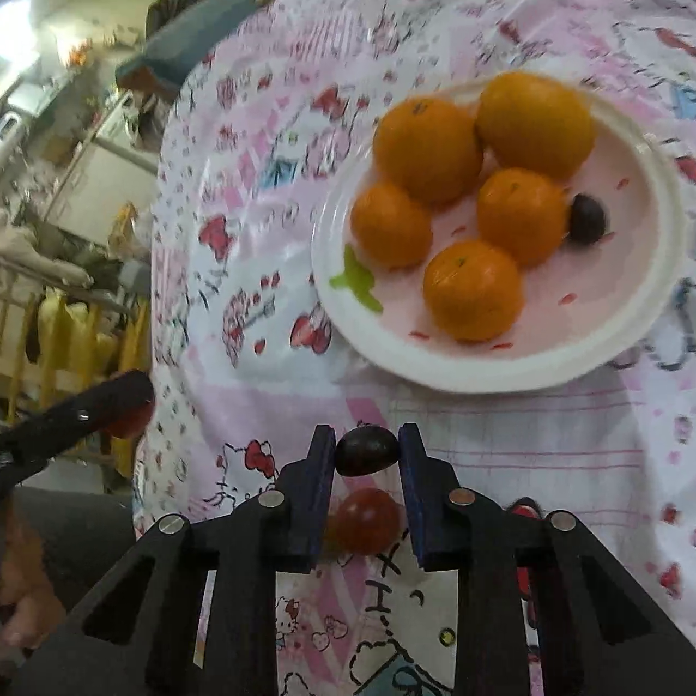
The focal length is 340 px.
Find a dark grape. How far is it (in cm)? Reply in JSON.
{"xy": [366, 451], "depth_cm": 11.4}
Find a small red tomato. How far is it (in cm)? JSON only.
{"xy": [366, 522], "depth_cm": 13.4}
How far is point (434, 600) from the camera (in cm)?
11.8
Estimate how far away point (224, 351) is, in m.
0.22
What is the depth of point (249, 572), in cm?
5.3
